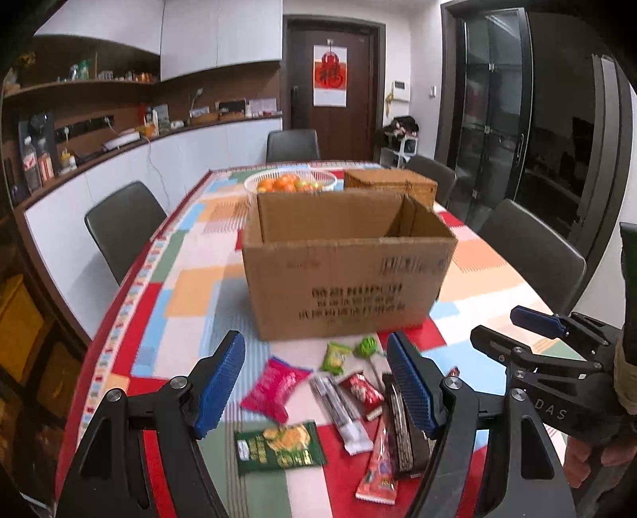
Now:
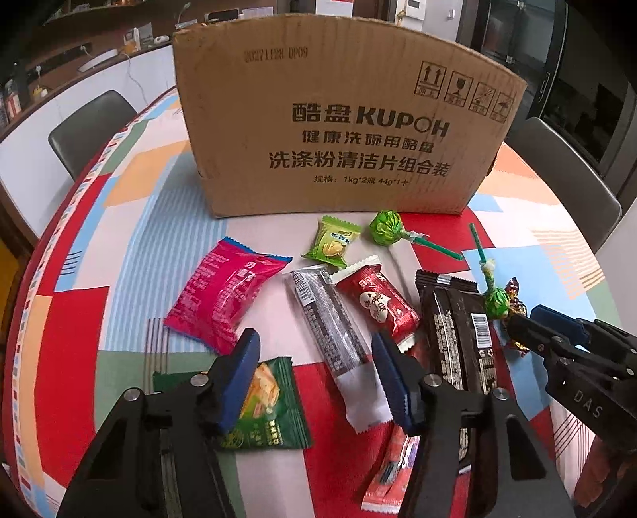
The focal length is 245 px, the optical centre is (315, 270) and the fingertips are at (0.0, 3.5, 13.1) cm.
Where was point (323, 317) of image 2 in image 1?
[331, 400]
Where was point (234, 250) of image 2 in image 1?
[281, 366]
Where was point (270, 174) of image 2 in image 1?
[300, 321]
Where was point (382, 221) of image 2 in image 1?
[364, 344]
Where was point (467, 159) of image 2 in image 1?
[418, 297]
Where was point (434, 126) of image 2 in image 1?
[393, 287]
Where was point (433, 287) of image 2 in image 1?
[391, 382]
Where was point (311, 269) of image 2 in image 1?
[324, 375]
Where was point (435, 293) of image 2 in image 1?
[393, 385]
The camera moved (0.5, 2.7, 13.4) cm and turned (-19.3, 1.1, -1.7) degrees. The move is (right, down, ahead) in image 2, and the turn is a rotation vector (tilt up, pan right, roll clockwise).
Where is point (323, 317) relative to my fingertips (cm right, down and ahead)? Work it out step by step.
Match in image 1: (331, 400)
Lens distortion: too large to triangulate
Depth ≈ 13.5 cm
Right of the camera = (x - centre x) × depth / focal length = (323 - 315) × 13.5 / 245 = 0.4 cm
Down from the camera = (y - centre y) × depth / focal length = (317 - 270) × 13.5 / 245 = 2.6 cm
From the fingertips = (right, down, depth) - fingertips = (0.4, 2.6, 13.5) - (0.0, 3.5, 13.1) = (0.4, -0.9, 0.4) cm
Between the fingers? maybe
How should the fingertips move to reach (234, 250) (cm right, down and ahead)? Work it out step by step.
Match in image 1: (281, 366)
Lens distortion: small
Corrected for the turn = (281, 366) rotated by (19.3, -1.1, 1.7) degrees = (277, 278)
Shift in x = 277 - 234 = 43 px
Pixels from centre = 277 - 315 = -38 px
Depth = (focal length × move right - pixels from centre × move ahead) / shift = (245 × 0.5 - (-38) × 13.4) / 43 = (122.5 - (-509.2)) / 43 = 631.7 / 43 = 14.7 cm
Right of the camera ≈ -5.1 cm
Down from the camera ≈ -1.3 cm
From the fingertips = (right, down, depth) - fingertips = (-5.1, -1.3, 14.7) - (0.0, 3.5, 13.1) = (-5.1, -4.8, 1.6) cm
Between the fingers? no
